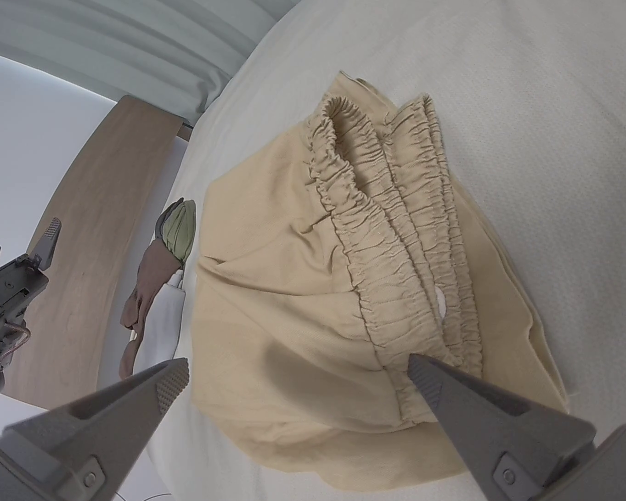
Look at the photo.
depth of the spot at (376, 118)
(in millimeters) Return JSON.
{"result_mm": 143}
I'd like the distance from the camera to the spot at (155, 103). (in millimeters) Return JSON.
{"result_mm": 991}
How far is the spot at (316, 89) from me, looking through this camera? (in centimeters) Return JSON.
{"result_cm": 25.3}
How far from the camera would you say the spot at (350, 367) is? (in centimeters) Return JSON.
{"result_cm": 11.0}
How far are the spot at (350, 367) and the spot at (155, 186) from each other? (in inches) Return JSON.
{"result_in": 47.2}
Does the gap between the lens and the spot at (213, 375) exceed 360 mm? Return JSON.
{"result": false}
